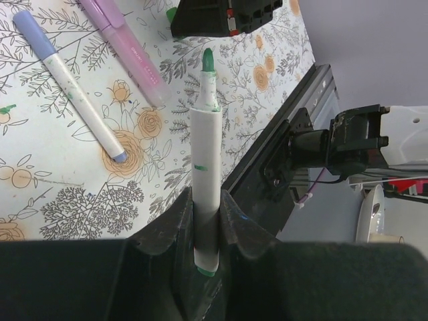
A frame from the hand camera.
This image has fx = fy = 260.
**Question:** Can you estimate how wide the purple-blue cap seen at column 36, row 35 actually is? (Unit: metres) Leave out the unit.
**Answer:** 0.012

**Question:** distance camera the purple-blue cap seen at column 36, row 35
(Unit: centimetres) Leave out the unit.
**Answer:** 17.9

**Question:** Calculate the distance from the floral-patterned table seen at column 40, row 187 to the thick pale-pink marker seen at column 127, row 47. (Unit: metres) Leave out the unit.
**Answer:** 0.132

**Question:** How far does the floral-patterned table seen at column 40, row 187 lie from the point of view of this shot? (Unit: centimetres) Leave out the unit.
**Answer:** 18.4

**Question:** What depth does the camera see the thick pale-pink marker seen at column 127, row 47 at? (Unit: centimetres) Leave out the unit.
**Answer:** 22.3

